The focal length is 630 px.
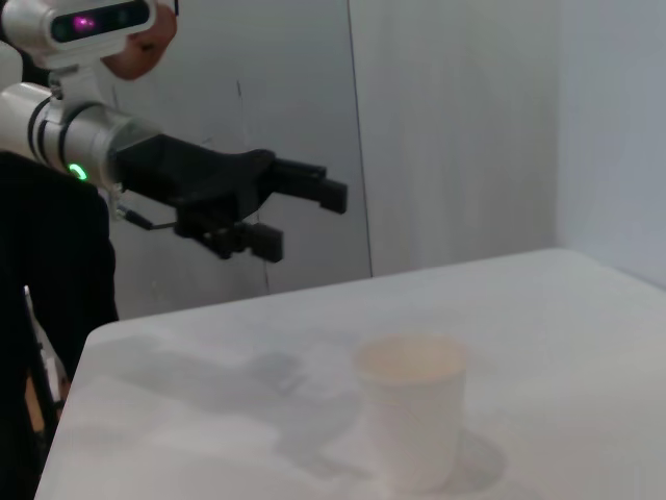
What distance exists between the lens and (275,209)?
6.838ft

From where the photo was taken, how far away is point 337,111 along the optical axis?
202.8 centimetres

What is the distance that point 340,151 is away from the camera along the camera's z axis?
6.773 ft

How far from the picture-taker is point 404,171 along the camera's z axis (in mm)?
1800

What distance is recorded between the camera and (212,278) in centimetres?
210.9

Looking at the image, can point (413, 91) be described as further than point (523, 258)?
Yes

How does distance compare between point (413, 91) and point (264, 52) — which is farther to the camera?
point (264, 52)

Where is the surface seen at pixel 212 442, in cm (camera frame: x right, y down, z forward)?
(-9.5, 14.3, 47.4)

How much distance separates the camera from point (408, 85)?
168.0 centimetres

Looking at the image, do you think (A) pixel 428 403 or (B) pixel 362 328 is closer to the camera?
(A) pixel 428 403

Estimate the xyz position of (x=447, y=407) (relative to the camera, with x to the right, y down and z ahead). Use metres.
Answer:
(0.065, 0.094, 0.382)

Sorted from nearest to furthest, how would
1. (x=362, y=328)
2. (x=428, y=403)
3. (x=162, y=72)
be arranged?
1. (x=428, y=403)
2. (x=362, y=328)
3. (x=162, y=72)

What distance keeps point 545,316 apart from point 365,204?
59.87 inches

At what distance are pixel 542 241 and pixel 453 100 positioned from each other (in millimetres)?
429

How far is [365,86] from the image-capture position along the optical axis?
77.45 inches

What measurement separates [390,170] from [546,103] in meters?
0.775

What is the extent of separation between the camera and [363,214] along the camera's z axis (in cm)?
214.8

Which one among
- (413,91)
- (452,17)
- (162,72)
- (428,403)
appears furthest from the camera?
(162,72)

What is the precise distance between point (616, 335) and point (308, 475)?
0.335m

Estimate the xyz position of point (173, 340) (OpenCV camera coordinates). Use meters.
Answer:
(-0.172, 0.091, 0.653)

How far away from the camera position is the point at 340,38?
1973 millimetres

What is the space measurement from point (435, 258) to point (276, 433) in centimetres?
127.4

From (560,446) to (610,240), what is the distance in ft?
1.265
